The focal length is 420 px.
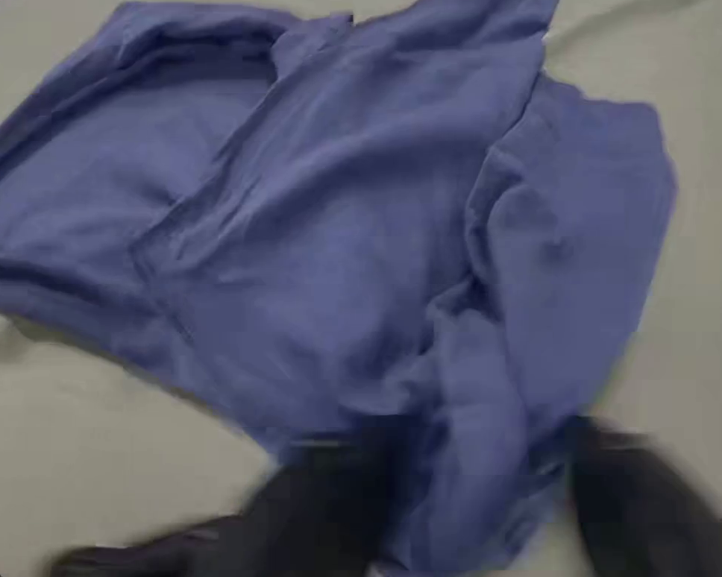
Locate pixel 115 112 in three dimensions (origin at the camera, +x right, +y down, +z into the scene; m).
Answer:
(-0.190, -0.118, 0.271)

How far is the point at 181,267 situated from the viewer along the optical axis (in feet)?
0.759

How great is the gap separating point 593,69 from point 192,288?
280 millimetres

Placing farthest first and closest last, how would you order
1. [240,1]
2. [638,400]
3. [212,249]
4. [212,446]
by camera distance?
[240,1]
[212,249]
[212,446]
[638,400]

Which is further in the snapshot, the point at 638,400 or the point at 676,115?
the point at 676,115

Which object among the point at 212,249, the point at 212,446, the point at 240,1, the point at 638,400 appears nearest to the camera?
the point at 638,400

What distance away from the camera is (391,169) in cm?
23.4

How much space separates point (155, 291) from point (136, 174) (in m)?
0.087

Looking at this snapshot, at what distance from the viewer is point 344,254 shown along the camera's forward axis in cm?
22.1

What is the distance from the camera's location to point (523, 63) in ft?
0.727

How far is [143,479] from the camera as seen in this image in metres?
0.162

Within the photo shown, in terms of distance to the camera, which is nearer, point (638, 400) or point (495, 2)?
point (638, 400)

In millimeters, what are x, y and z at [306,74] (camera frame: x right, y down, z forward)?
(-43, -140, 263)

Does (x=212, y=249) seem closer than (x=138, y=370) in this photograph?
No

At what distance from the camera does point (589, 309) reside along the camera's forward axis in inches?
7.23

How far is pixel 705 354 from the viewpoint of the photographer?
0.443 ft

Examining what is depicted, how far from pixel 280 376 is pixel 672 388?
0.548ft

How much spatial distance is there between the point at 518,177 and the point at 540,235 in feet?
0.126

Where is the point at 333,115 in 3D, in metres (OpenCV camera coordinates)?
(-0.020, -0.104, 0.247)

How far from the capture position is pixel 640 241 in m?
0.178

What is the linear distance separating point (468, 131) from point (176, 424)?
0.715 ft

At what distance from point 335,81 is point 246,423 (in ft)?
0.660

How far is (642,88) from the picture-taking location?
0.208 metres
